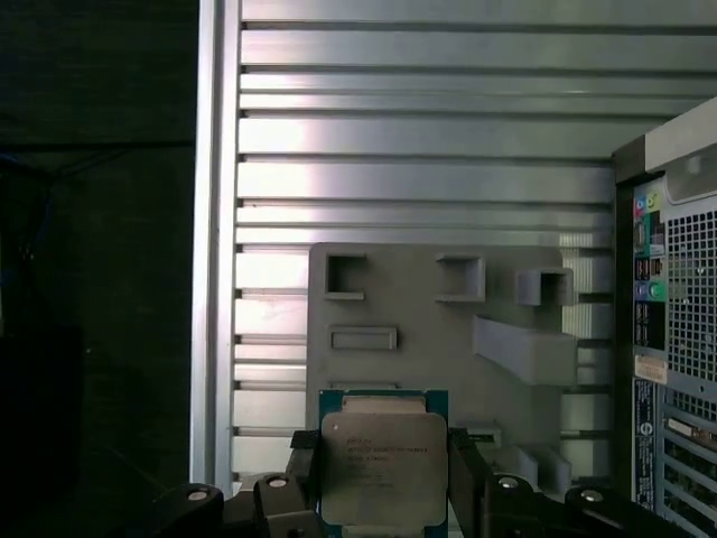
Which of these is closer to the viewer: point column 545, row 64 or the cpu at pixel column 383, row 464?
The cpu at pixel column 383, row 464.
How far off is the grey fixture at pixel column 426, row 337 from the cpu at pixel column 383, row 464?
Roughly 23.5 centimetres.
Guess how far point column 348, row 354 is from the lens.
Roughly 37.8 centimetres.
